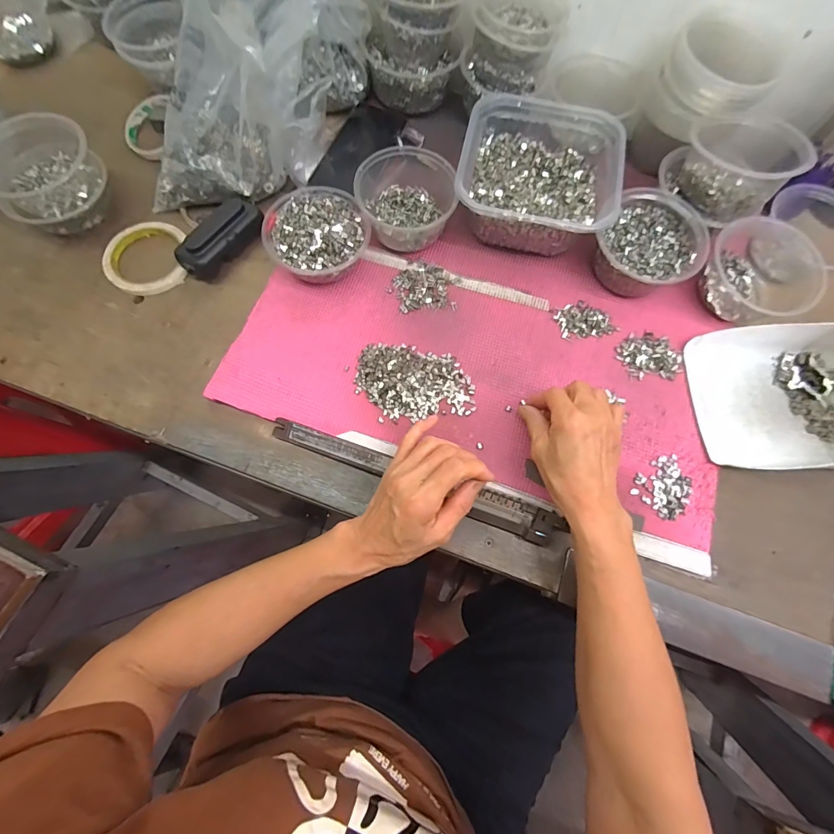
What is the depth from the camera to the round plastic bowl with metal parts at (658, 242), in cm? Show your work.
Edge pixels: (596, 242), (709, 242)
Physical size across the line of sight: about 12.8 cm
Size in pixels = 709 - 596 = 113 px
Focal length: about 400 px
Distance = focal length * physical size / size in pixels = 400 * 12.8 / 113 = 45.3 cm
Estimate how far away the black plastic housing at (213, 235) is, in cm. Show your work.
Edge pixels: (253, 204), (186, 272)
Physical size across the line of sight: about 11.0 cm
Size in pixels = sqrt((253 - 186)^2 + (272 - 204)^2) = 95 px
Distance = focal length * physical size / size in pixels = 400 * 11.0 / 95 = 46.3 cm
